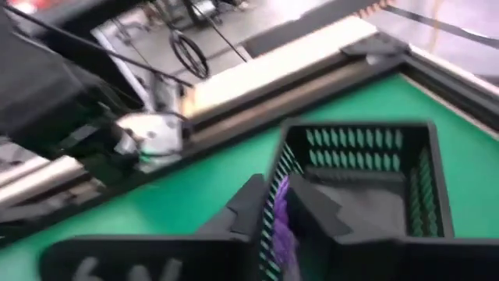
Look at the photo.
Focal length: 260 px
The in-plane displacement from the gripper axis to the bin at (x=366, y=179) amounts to 9 centimetres to the right and 6 centimetres down.
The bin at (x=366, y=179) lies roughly 15 centimetres from the fingertips.
